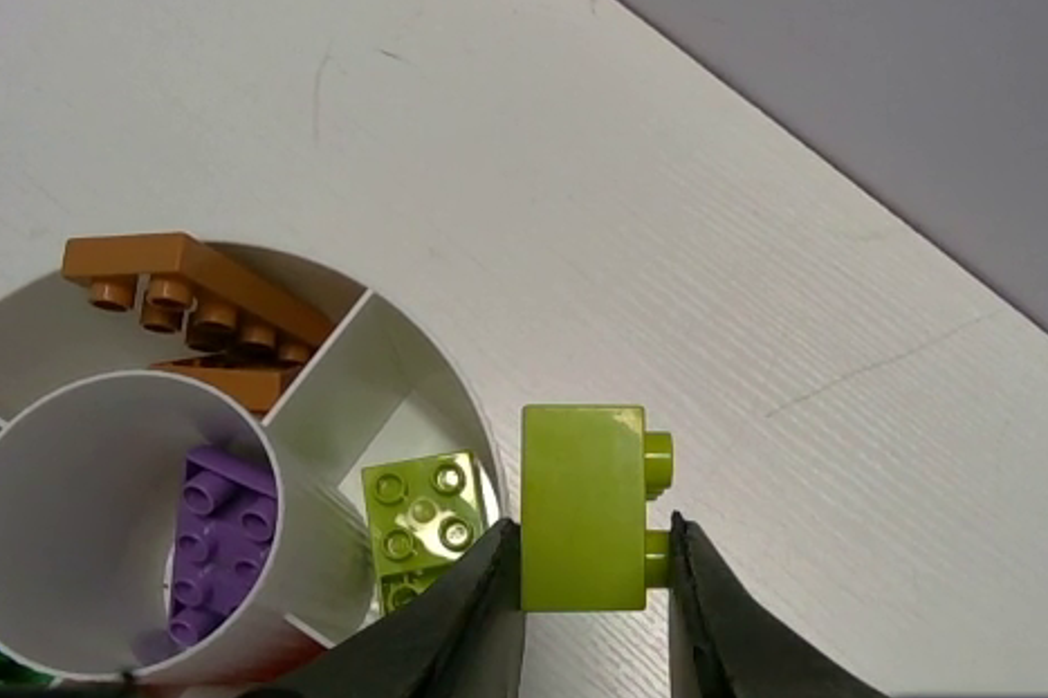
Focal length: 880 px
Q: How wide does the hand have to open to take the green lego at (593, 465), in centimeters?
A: 1.8 centimeters
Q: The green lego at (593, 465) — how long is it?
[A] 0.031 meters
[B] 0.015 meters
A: [A] 0.031 meters
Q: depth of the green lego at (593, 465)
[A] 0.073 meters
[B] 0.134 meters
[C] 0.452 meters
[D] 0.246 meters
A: [B] 0.134 meters
